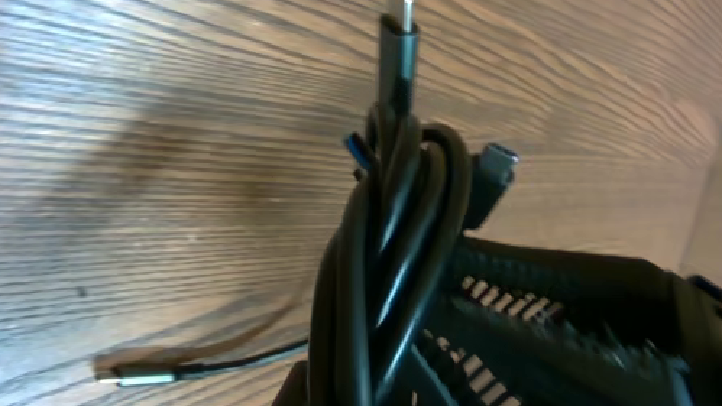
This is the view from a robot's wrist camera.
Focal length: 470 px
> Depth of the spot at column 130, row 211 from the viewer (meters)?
0.176 meters.
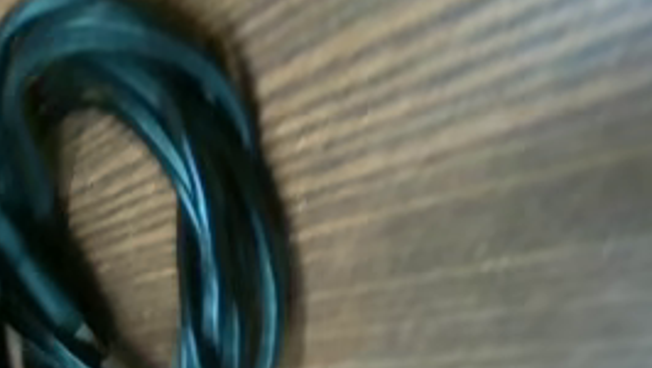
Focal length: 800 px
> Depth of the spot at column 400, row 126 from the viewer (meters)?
0.142 meters.
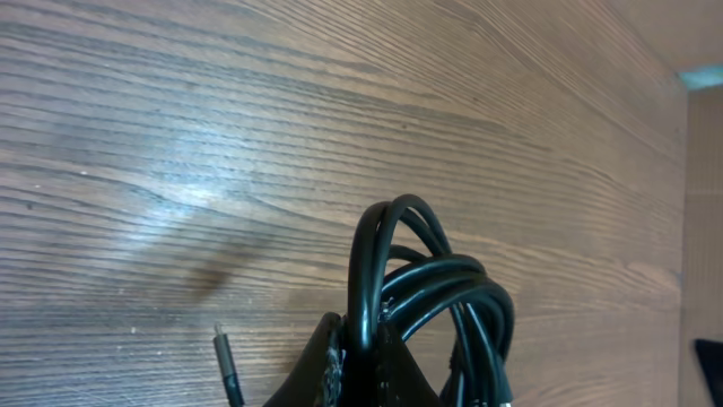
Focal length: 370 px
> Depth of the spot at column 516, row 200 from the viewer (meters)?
0.400 meters.
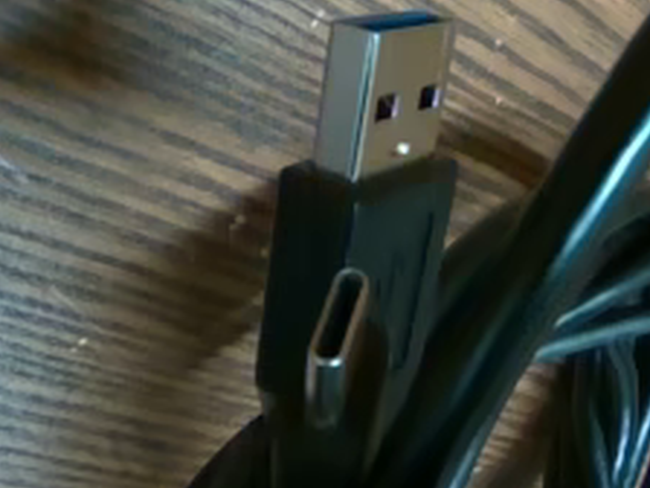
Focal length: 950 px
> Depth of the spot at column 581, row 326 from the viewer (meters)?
0.148 meters.
